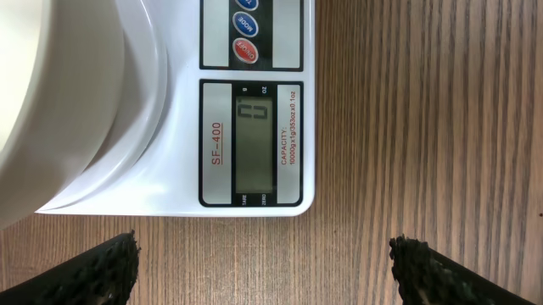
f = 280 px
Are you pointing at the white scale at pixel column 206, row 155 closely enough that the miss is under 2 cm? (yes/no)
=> No
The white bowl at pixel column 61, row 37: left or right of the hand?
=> left
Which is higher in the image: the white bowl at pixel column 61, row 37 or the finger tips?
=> The white bowl at pixel column 61, row 37
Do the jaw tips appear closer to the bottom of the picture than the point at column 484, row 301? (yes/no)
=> No
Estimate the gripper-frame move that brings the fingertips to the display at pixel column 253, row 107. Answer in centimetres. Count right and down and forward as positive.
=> (-1.0, -2.9, 7.3)
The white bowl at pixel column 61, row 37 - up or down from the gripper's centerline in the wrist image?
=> up
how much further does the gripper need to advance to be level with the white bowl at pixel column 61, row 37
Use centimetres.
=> 0.5
